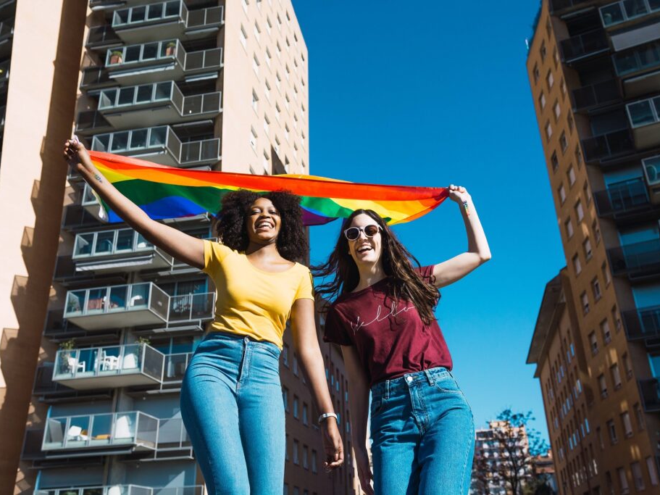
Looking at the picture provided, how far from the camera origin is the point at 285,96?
1952 inches

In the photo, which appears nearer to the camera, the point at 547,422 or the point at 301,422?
the point at 301,422

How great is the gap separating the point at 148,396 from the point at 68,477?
4.38m

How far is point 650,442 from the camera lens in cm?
3051

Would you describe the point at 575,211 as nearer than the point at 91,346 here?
No

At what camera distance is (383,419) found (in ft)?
11.0

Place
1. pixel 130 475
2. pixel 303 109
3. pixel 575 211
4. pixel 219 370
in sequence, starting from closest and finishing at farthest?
pixel 219 370 < pixel 130 475 < pixel 575 211 < pixel 303 109

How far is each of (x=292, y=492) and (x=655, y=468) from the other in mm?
17113

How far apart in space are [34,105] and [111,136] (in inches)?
262

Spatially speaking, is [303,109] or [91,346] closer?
[91,346]

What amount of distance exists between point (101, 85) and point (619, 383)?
3179cm

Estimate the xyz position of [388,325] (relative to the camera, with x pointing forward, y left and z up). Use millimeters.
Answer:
(3629, -318, -425)

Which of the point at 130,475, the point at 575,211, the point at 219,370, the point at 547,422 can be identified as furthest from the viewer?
the point at 547,422

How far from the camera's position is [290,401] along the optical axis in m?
36.5

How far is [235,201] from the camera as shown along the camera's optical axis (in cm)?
419

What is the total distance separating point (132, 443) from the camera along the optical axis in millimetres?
24955

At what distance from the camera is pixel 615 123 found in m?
37.7

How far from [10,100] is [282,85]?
19.8 meters

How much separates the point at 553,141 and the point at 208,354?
149 ft

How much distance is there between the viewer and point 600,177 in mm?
36909

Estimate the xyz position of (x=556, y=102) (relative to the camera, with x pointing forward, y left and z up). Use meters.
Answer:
(43.91, -14.86, 9.50)

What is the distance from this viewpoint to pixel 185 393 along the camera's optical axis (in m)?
3.12

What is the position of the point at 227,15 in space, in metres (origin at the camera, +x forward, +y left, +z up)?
(36.28, 5.57, 12.63)
